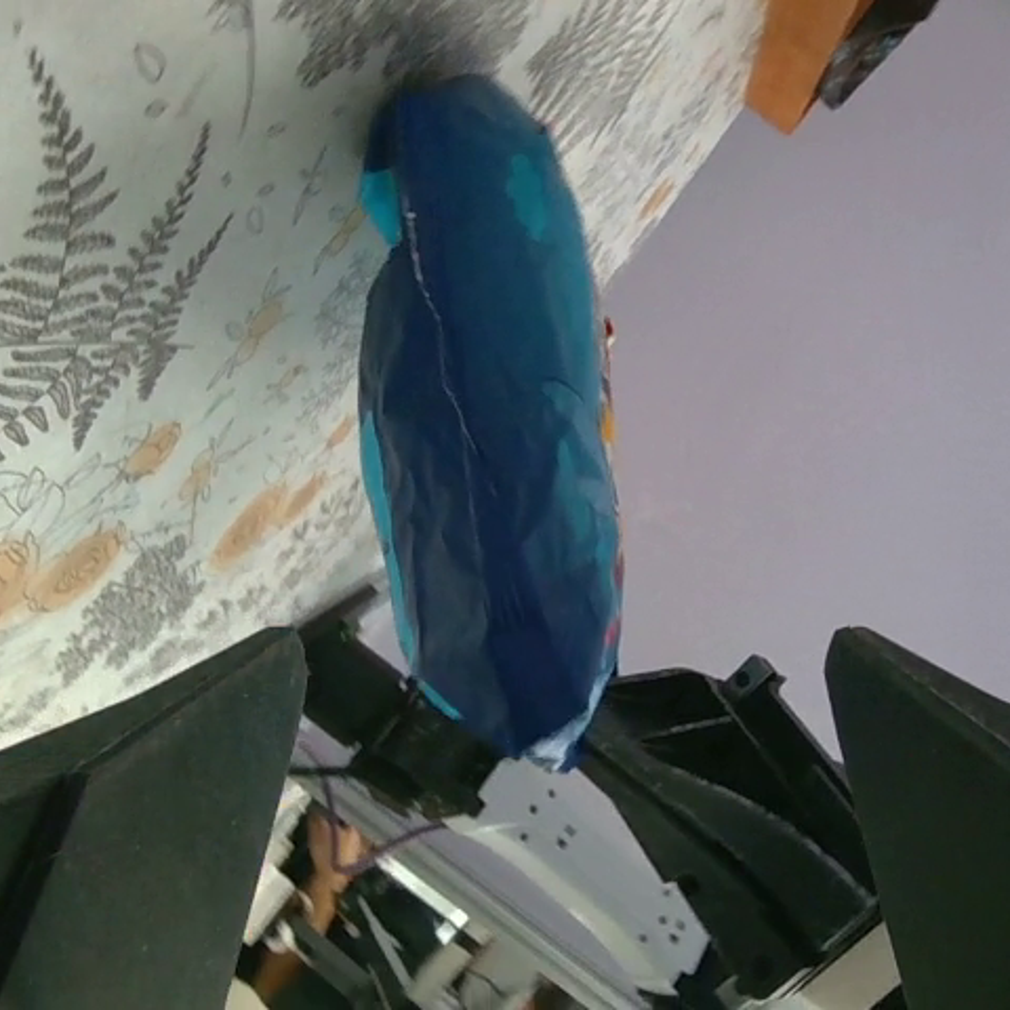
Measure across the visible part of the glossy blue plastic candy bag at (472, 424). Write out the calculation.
Physical size ≈ 5.1 cm
Edge pixels: (360, 433), (608, 414)
Size in pixels = sqrt((608 - 360)^2 + (433 - 414)^2) = 249 px
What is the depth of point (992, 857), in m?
0.090
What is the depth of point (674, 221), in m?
0.849
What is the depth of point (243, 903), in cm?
11.9
